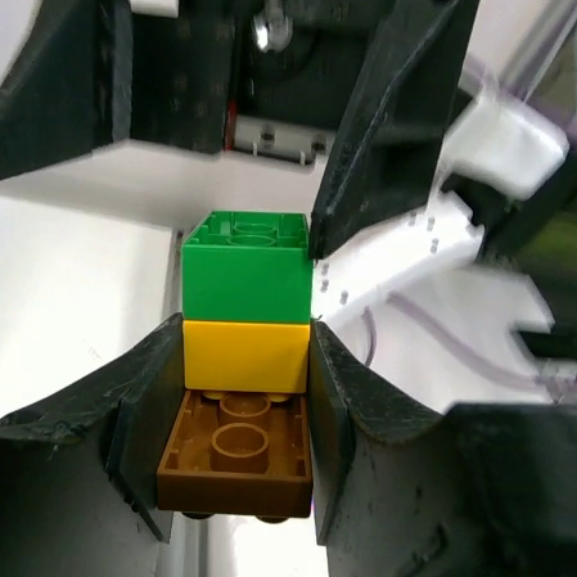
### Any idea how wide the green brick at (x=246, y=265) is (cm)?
3.1

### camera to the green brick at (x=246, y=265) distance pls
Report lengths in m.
0.122

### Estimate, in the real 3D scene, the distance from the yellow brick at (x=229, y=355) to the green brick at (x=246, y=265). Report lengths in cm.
2.4

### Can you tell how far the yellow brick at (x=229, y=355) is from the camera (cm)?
12.9

